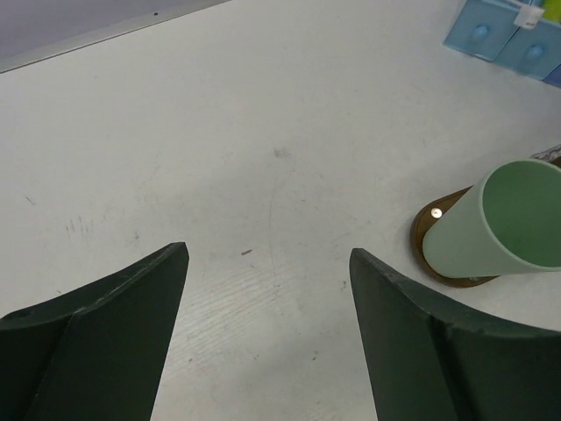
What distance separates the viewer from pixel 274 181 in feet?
1.36

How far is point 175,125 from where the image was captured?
43.2cm

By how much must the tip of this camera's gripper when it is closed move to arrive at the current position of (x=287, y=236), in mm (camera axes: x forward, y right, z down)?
(244, 15, 8)

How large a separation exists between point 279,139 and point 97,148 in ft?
0.73

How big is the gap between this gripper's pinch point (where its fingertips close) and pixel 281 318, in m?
0.23

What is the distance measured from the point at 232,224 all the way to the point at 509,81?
0.44m

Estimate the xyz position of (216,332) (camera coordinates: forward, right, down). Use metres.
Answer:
(0.357, -0.065, 0.123)

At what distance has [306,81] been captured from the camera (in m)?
0.46

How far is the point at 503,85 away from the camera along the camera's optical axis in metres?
0.48

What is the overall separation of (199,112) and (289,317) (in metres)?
0.27

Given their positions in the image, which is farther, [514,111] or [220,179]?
[514,111]

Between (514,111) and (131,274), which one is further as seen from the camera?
(514,111)

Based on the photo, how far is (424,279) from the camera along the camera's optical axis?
38.6 centimetres

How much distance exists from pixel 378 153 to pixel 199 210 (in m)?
0.23

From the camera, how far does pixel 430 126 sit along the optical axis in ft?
1.48

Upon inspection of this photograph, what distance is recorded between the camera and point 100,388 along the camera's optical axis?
0.263 feet

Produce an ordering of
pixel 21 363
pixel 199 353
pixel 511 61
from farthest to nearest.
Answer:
1. pixel 511 61
2. pixel 199 353
3. pixel 21 363

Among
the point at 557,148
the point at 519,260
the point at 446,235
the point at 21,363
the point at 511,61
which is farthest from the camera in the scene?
the point at 511,61

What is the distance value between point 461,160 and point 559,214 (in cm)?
17.8

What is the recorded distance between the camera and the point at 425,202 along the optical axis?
1.364ft

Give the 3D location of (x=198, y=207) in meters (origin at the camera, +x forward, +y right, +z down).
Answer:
(0.399, -0.093, -0.008)

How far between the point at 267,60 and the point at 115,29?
228 millimetres

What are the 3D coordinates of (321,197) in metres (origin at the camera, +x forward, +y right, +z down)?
(0.411, 0.051, -0.020)

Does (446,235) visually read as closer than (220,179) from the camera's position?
Yes

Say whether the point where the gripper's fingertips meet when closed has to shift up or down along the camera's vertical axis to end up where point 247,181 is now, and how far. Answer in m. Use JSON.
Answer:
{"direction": "up", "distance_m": 0.056}

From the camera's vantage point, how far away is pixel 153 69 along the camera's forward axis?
1.499 ft

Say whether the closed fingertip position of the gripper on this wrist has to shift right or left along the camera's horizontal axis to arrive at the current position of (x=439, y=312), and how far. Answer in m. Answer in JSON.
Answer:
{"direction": "right", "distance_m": 0.041}
